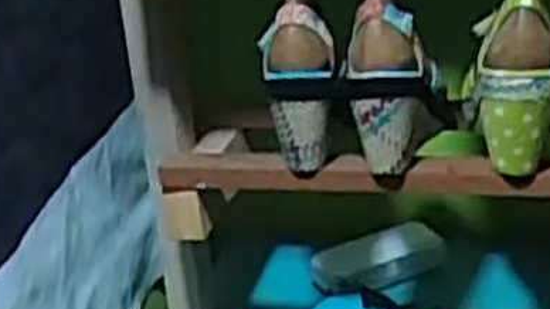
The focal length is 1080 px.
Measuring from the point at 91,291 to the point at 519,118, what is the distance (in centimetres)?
42.0

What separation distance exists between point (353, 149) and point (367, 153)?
0.03 m

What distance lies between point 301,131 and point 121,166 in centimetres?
22.1

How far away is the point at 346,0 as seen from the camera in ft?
3.35

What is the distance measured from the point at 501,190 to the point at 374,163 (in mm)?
127

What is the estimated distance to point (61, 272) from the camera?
37.23 inches

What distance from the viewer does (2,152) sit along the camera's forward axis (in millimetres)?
794

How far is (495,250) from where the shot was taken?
4.208ft

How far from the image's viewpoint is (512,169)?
93.1cm

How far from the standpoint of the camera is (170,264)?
3.587ft

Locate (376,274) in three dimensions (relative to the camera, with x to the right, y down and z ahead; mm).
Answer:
(112, 133, 1230)

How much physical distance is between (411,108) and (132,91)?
24.8 centimetres

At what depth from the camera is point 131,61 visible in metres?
0.93

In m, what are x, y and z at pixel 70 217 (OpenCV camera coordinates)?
(-0.187, 0.058, 0.975)

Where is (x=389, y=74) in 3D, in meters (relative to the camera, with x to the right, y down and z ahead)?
(0.093, -0.066, 0.899)

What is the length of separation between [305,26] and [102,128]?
0.720ft

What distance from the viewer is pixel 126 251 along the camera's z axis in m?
1.08

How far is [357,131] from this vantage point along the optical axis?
91.8 cm
